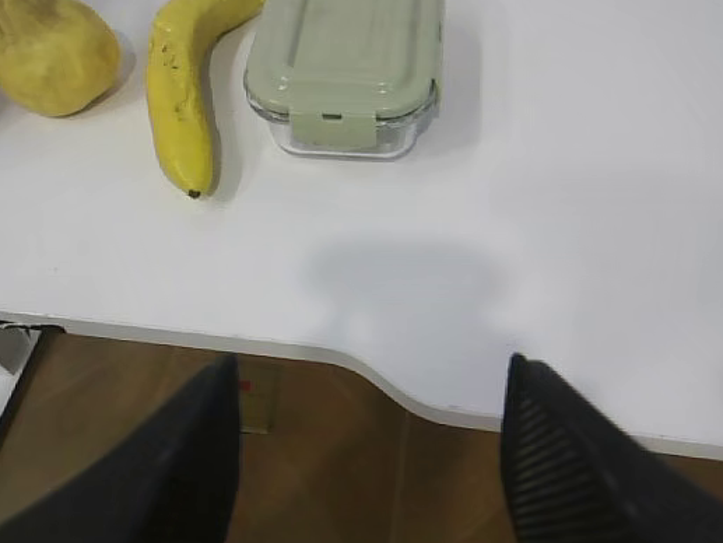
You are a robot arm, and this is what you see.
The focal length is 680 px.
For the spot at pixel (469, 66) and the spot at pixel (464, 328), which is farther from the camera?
The spot at pixel (469, 66)

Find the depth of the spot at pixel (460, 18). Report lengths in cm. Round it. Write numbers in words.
Forty-eight centimetres

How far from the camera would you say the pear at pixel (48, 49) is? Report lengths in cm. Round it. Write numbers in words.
Thirty-nine centimetres

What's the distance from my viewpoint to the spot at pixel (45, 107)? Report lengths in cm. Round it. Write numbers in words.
Forty-two centimetres

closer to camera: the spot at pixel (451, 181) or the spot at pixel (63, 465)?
The spot at pixel (451, 181)

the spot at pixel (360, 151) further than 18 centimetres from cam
Yes

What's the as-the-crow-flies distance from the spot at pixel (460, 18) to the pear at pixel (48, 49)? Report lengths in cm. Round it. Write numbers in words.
Twenty-six centimetres

